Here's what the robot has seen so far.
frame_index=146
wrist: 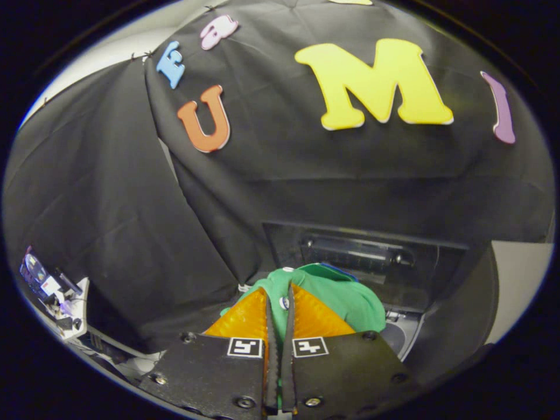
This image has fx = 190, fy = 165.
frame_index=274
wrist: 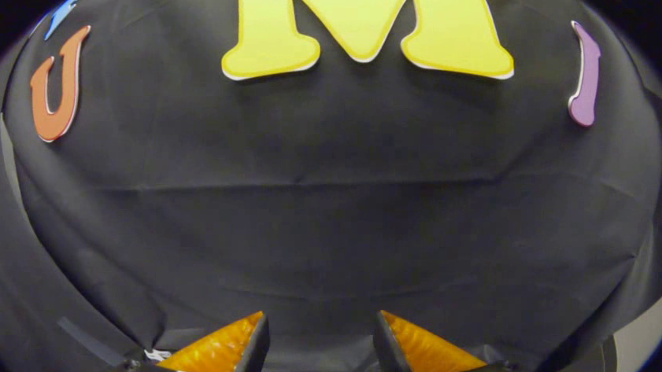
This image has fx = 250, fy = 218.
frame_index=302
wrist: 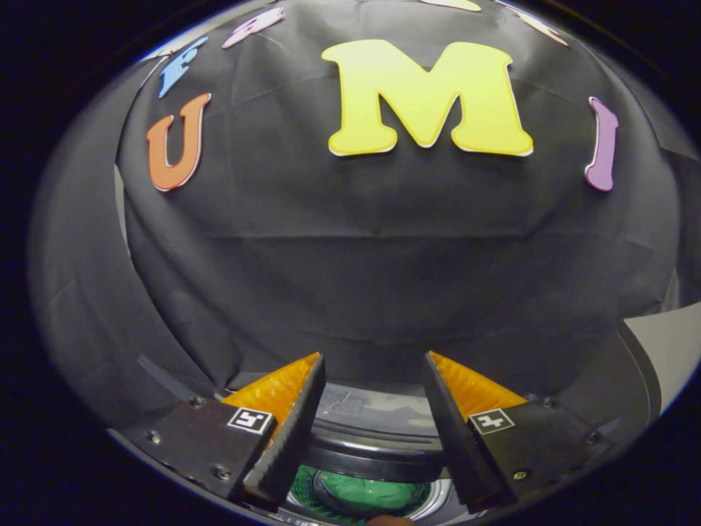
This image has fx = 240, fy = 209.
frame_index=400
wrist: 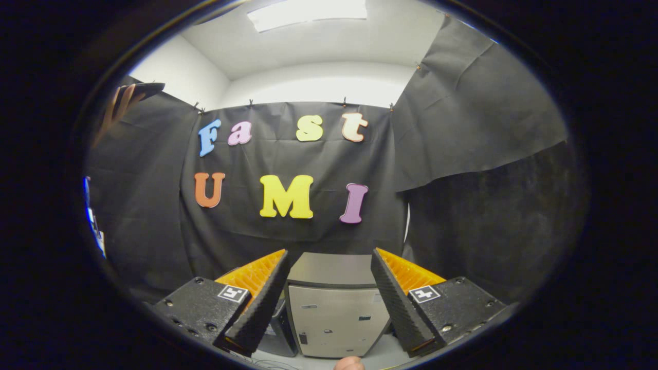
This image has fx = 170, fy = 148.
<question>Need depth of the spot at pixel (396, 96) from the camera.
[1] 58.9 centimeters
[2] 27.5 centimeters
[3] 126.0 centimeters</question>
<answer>[3] 126.0 centimeters</answer>
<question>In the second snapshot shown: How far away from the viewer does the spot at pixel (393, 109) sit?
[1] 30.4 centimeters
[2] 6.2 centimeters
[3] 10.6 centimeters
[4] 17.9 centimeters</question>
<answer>[1] 30.4 centimeters</answer>
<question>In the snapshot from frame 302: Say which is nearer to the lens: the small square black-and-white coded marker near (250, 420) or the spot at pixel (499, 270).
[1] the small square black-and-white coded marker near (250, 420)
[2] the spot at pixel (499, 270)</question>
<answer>[1] the small square black-and-white coded marker near (250, 420)</answer>
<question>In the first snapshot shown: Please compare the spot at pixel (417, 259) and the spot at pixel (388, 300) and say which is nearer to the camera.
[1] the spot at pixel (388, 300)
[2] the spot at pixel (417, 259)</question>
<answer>[2] the spot at pixel (417, 259)</answer>
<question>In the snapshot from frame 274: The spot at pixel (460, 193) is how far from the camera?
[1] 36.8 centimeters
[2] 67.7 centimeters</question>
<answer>[1] 36.8 centimeters</answer>
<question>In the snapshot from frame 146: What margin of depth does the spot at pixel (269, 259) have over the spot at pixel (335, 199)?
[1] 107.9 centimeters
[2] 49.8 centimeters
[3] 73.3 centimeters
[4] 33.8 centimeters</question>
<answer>[2] 49.8 centimeters</answer>
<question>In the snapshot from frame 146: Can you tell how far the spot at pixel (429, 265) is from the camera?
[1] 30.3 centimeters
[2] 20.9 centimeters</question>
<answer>[2] 20.9 centimeters</answer>
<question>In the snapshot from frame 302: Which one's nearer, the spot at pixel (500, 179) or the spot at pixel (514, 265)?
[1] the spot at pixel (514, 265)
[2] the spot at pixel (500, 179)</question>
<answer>[2] the spot at pixel (500, 179)</answer>
